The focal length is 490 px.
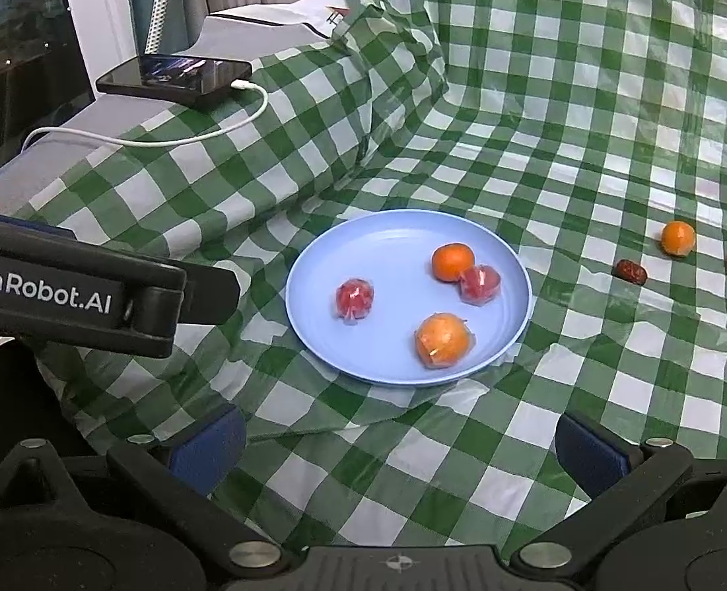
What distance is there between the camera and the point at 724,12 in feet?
1.40

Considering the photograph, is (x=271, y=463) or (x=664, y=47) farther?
(x=664, y=47)

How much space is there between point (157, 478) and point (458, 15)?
0.69m

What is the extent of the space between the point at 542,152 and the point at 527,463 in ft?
1.34

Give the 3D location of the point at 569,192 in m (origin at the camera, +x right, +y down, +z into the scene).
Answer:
(0.228, -0.116, 0.509)

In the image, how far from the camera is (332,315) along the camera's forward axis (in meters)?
0.40

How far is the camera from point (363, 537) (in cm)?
27.8

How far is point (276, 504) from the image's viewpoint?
0.30 m

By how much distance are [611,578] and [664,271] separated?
453 mm

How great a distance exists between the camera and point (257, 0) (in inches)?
37.24

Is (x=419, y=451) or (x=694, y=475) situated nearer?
(x=694, y=475)

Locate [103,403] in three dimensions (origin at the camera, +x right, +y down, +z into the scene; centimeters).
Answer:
(-18.1, 7.4, 30.4)

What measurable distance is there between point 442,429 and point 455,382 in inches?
1.52

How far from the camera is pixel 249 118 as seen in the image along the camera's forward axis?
0.42 metres

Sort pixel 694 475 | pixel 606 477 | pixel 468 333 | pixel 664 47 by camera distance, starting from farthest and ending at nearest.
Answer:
pixel 664 47 > pixel 468 333 > pixel 606 477 > pixel 694 475

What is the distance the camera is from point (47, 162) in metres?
0.33

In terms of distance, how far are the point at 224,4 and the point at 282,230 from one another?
0.69 meters

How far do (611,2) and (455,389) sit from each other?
1.760 ft

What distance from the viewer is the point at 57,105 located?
1300mm

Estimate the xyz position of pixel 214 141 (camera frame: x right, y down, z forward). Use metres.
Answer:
(-0.129, -0.131, 0.398)

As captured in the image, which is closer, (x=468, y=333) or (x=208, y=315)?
(x=208, y=315)

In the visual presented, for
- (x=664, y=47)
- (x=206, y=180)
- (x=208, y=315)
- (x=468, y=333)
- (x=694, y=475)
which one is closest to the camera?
(x=694, y=475)

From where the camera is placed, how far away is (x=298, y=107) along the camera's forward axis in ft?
1.52
